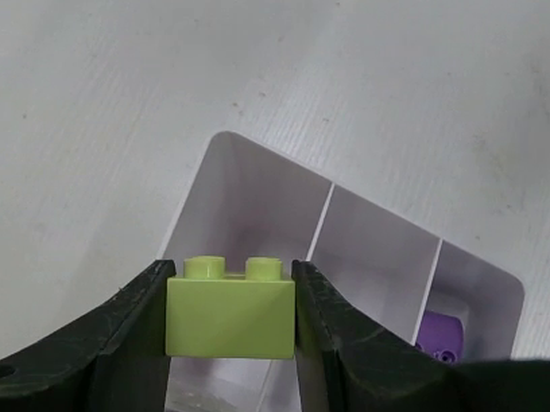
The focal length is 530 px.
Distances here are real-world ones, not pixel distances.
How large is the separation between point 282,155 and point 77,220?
0.576 feet

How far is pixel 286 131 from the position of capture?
0.337 m

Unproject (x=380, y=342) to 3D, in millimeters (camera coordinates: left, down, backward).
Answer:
(-17, 23, -87)

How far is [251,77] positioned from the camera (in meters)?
0.347

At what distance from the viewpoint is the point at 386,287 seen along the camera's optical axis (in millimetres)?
304

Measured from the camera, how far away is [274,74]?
0.348 metres

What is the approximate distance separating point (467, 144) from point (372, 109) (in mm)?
62

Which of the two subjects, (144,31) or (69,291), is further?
(144,31)

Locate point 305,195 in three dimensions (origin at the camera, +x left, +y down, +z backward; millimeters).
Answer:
(-13, -4, -226)

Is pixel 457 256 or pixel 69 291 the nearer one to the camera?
pixel 457 256

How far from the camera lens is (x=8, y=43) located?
13.95 inches

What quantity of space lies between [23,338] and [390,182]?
237 millimetres

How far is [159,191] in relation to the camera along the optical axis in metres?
0.325

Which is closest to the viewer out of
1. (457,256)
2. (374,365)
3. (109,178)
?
(374,365)

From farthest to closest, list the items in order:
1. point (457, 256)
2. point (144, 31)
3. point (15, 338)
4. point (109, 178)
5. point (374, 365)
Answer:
point (144, 31) → point (109, 178) → point (15, 338) → point (457, 256) → point (374, 365)

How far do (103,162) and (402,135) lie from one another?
190 mm

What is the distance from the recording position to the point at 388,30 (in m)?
0.358

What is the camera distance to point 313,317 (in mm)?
100

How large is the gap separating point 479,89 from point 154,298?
296mm

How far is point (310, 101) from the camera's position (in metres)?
0.343

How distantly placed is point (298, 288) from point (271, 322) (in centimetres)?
1.2

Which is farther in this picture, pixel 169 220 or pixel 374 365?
pixel 169 220

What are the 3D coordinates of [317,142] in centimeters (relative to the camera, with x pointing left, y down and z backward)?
(-2.6, -4.0, -33.4)
